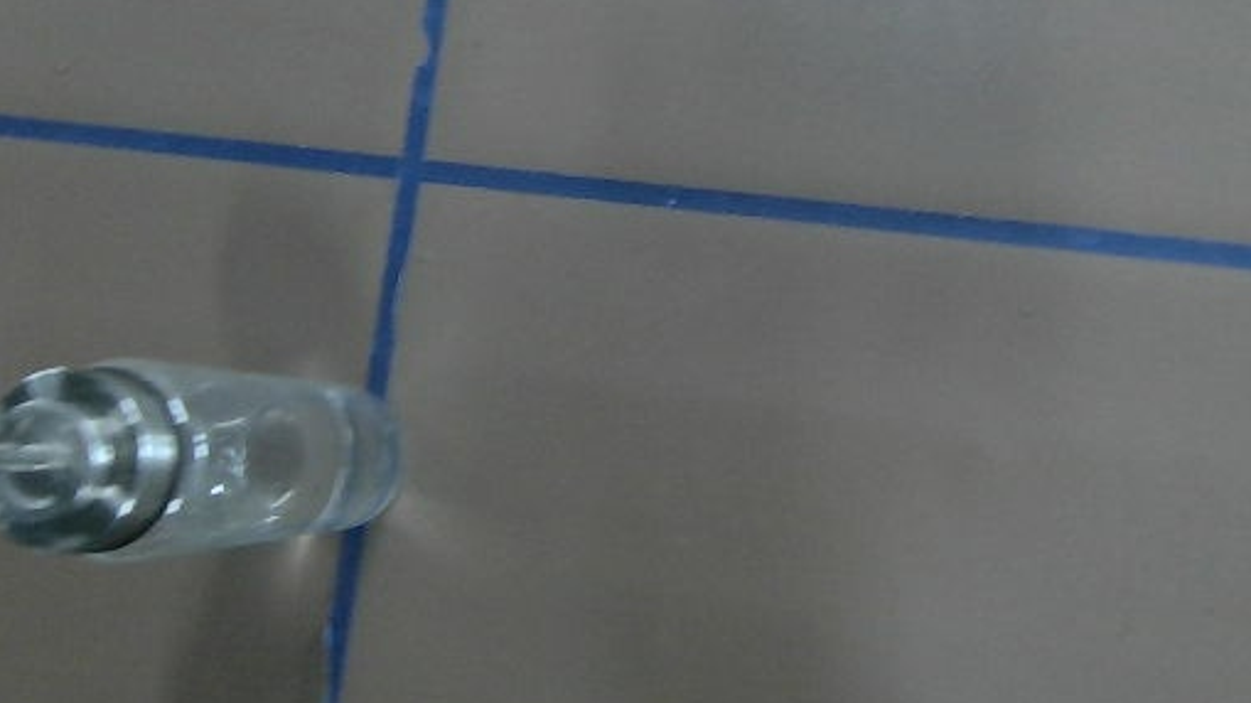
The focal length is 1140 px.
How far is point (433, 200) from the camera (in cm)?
48.3
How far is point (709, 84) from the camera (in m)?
0.477
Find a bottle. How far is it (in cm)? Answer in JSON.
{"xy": [121, 460], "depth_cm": 30.9}
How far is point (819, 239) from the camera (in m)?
0.465
